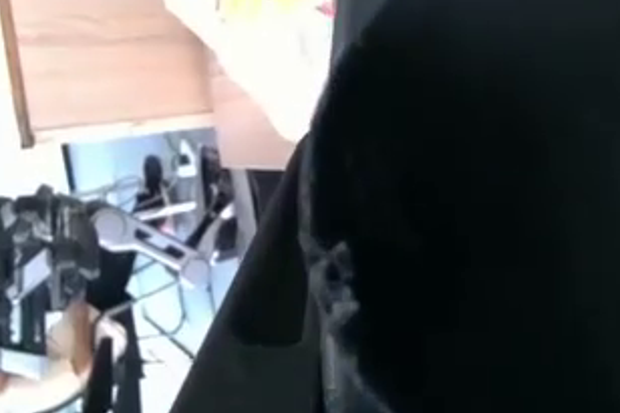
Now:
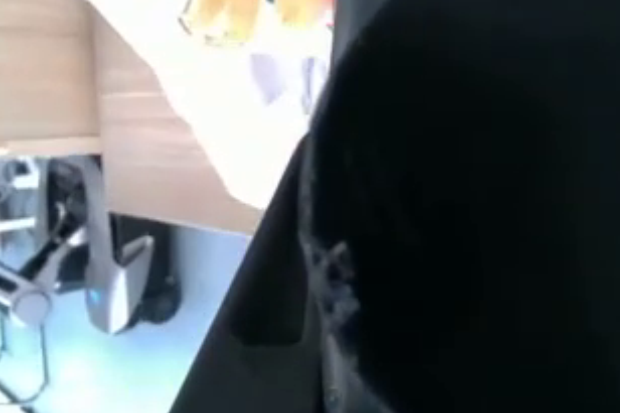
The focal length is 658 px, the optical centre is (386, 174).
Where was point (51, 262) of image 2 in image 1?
[208, 233]
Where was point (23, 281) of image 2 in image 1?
[188, 249]
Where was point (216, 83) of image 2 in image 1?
[254, 56]
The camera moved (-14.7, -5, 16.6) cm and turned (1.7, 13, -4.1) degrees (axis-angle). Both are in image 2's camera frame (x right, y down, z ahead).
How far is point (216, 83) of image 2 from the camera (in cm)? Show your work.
Match in image 1: (254, 56)
Lens distortion: small
With the camera's turn undone = (254, 56) rotated by (-1.7, -13, 4.1) degrees = (99, 53)
Parallax in x = 99 - 216 = -117 px
Pixels from centre = 99 - 386 = -287 px
Depth = (focal length * move right - pixels from centre * move ahead) / parallax = (658 * (-14.7) - (-287) * 16.6) / (-117) = (-9672.6 - (-4764.2)) / (-117) = -4908.4 / (-117) = 42.0 cm
